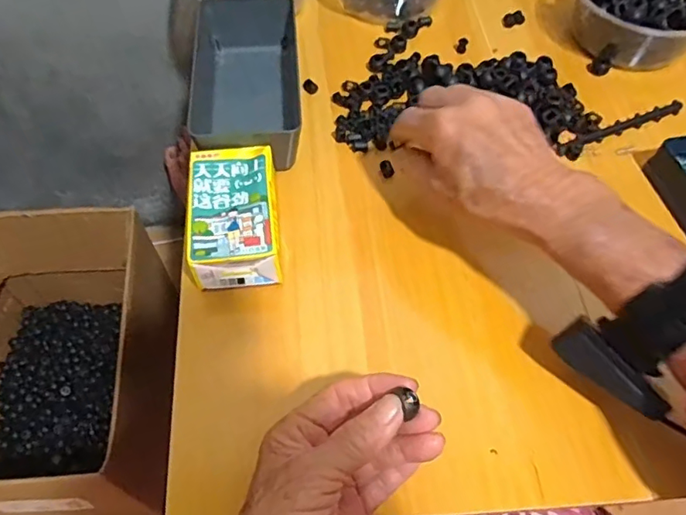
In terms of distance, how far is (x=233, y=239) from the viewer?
14.99 inches

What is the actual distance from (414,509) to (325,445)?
0.101m

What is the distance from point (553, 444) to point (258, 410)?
0.192 m

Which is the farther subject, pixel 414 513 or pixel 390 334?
pixel 390 334

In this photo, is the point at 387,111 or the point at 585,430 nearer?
the point at 585,430

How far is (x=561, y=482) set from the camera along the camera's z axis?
340mm

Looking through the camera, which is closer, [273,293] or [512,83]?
[273,293]

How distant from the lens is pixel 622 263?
311mm

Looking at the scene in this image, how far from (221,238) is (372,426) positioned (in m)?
0.177

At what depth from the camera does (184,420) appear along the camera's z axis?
340 mm

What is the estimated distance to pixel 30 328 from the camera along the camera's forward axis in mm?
888

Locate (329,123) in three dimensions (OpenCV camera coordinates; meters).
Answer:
(-0.013, -0.122, 0.502)

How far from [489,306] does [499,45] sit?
0.307 meters

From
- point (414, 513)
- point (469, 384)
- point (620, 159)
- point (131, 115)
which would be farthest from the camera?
point (131, 115)

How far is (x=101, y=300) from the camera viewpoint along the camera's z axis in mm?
944

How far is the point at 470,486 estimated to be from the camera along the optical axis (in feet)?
1.100

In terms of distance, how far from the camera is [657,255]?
30.7 centimetres

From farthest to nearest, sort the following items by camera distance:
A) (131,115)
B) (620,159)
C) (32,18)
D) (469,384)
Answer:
(131,115) > (32,18) > (620,159) > (469,384)

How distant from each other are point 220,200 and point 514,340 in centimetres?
23.6

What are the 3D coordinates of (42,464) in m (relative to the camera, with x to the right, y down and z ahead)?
(-0.458, 0.314, 0.791)

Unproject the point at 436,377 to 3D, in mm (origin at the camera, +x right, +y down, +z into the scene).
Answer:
(64, 83, 376)

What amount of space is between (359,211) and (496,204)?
0.135m

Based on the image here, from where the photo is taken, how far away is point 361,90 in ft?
1.704
